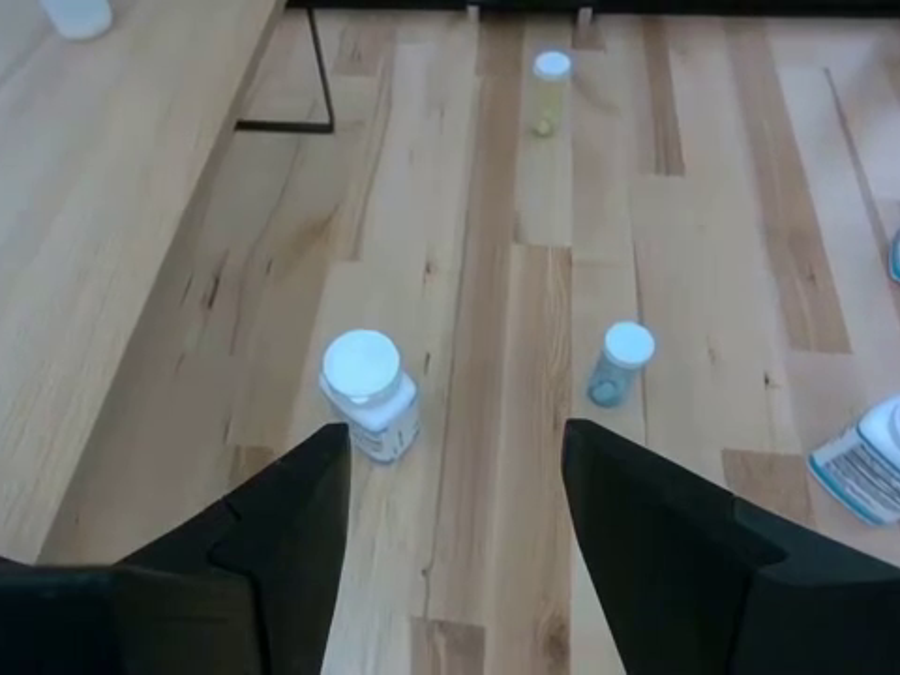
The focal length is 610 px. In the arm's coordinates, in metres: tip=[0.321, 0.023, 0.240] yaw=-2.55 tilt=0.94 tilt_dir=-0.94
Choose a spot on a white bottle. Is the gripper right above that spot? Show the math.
White bottle: at (364, 390)
Where the gripper would land: (445, 642)
Gap right in the picture ~ -0.037 m
Gap up in the picture ~ 0.103 m
Picture right, in the arm's axes = (cos(yaw), sin(yaw)) = (cos(-2.55), sin(-2.55)) = (-0.830, -0.558)
Picture up, in the arm's axes = (-sin(yaw), cos(yaw)) = (0.558, -0.830)
Move = gap right * picture right + gap up * picture up = -0.037 * (-0.830, -0.558) + 0.103 * (0.558, -0.830) = (0.088, -0.065) m
New position = tip + move = (0.321, 0.023) + (0.088, -0.065) = (0.409, -0.042) m
Length of the move = sqrt(0.088**2 + (-0.065)**2) = 0.109 m
Lined up (within 0.02 m)? 0.109 >= 0.02, so no
